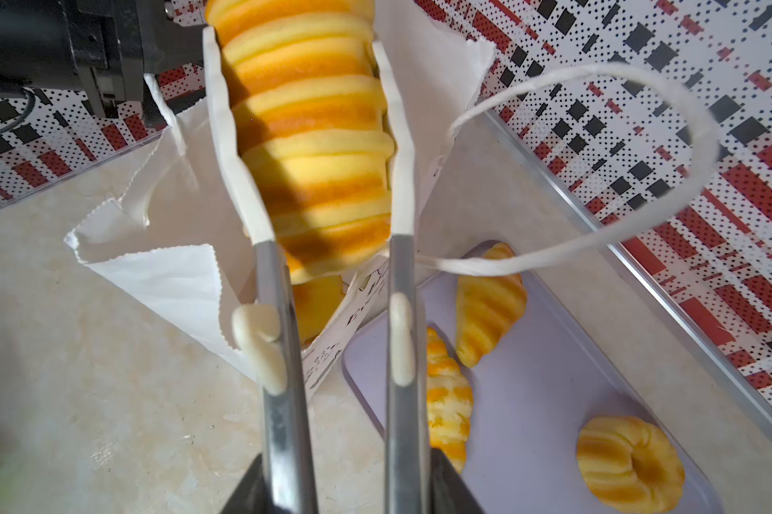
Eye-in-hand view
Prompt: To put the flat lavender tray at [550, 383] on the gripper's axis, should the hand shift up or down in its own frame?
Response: down

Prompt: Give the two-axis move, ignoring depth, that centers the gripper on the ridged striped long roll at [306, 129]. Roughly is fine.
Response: 0 in to the left, 3 in up

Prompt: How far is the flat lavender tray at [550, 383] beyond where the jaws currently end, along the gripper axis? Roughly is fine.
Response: approx. 10 in

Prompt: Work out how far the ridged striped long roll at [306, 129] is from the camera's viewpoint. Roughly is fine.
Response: approx. 4 in

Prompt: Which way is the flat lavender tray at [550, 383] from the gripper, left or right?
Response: right

